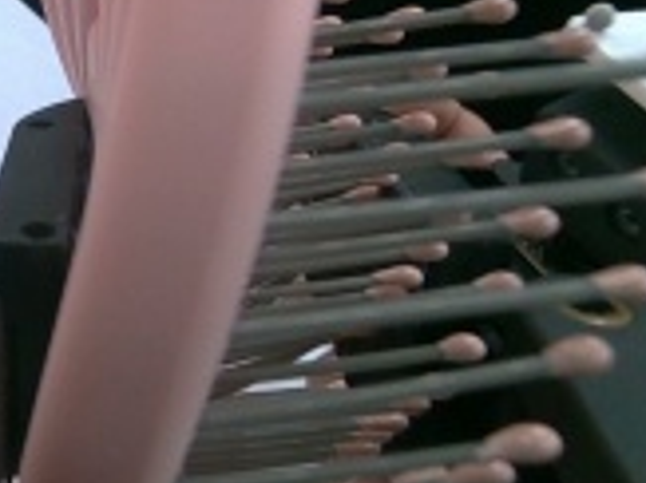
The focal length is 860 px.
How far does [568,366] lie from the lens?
0.236 feet

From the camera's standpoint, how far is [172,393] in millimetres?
55

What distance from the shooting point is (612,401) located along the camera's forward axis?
0.069 meters

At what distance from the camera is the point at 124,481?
0.191ft

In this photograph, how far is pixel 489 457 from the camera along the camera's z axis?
0.243 ft

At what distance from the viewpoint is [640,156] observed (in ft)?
0.648

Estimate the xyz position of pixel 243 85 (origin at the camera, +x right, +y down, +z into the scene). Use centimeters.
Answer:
(-0.4, -0.9, 4.8)

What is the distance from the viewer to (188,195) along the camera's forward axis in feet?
0.162

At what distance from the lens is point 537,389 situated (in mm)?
75

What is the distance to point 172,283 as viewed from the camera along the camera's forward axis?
0.169 ft
